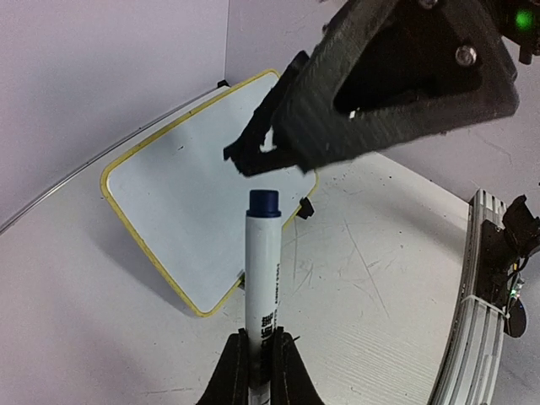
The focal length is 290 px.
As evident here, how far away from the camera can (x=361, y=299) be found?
0.380m

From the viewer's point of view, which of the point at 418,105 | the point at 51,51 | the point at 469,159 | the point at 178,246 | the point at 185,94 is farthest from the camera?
the point at 185,94

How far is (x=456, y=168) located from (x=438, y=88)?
1.994 feet

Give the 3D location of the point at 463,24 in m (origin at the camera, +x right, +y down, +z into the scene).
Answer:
(0.062, -0.054, 0.063)

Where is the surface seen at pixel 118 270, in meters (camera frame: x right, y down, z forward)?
(-0.209, 0.106, 0.372)

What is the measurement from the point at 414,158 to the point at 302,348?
19.40 inches

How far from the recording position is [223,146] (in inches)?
13.07

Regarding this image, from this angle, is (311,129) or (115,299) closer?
(311,129)

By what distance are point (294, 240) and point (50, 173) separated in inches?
19.41

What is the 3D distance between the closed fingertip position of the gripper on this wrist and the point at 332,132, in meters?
0.074

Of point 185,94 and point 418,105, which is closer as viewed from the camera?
point 418,105

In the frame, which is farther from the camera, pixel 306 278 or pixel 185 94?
pixel 185 94

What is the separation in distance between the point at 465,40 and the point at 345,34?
1.63 inches

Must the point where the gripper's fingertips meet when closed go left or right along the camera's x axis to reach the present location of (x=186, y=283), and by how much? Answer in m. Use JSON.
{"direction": "left", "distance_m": 0.085}

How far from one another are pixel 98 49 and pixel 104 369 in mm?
532

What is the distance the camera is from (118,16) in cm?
42.6

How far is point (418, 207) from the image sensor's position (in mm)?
518

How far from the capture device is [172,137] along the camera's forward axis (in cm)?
28.1

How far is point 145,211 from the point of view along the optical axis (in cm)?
26.4

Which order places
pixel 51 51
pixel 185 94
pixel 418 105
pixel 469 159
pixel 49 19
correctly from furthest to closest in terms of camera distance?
pixel 185 94 → pixel 469 159 → pixel 51 51 → pixel 49 19 → pixel 418 105

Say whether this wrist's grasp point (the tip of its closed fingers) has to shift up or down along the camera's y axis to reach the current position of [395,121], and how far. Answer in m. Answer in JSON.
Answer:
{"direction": "up", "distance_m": 0.073}

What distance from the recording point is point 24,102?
0.360m

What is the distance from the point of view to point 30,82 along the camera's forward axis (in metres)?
0.352

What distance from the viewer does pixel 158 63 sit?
0.577 meters

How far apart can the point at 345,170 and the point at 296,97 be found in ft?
1.713

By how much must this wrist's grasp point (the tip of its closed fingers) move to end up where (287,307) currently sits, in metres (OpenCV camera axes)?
(0.032, 0.096, 0.272)

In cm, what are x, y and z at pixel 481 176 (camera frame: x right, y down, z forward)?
(49.7, -4.7, 52.3)
